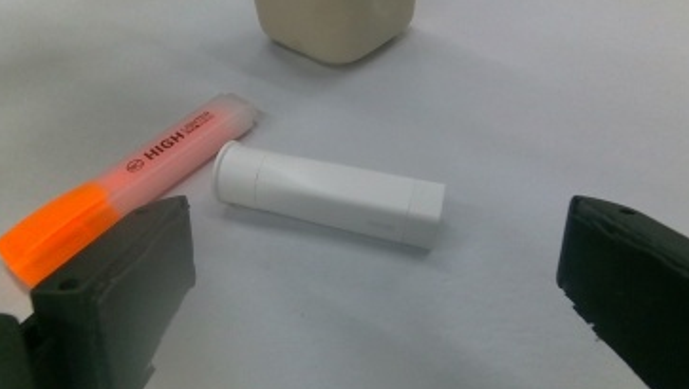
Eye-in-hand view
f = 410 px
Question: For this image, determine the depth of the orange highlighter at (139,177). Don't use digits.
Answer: Seven inches

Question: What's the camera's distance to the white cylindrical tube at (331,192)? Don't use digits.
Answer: Six inches

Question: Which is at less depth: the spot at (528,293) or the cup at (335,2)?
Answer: The spot at (528,293)

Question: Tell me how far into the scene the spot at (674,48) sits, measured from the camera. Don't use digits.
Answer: Ten inches

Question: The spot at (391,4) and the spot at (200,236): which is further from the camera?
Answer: The spot at (391,4)

